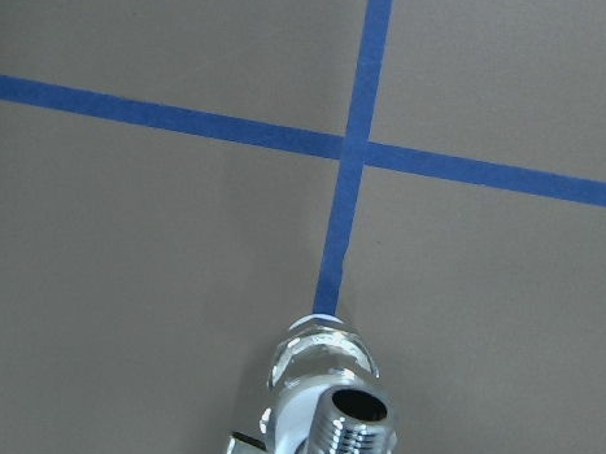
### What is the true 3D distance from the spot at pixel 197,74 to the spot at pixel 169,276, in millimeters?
Best guess: 85 millimeters.

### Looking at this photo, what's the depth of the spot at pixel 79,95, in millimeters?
Roughly 242 millimeters.

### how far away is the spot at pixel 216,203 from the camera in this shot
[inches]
About 9.8 inches.

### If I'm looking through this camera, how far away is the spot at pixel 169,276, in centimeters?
The depth is 25.4 centimeters.

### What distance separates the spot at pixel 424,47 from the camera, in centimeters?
It's 24.2 centimeters away.

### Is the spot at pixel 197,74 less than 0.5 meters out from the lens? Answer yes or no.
Yes.

